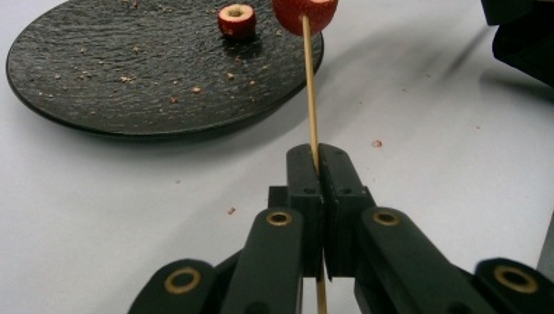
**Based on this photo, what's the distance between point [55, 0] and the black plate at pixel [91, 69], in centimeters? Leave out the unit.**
15.6

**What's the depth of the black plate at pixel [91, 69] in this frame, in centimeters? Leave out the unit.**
20.4

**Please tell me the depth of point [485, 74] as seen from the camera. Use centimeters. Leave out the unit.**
24.1

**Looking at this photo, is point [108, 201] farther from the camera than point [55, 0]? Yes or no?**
No.

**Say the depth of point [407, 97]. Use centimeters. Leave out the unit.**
21.9

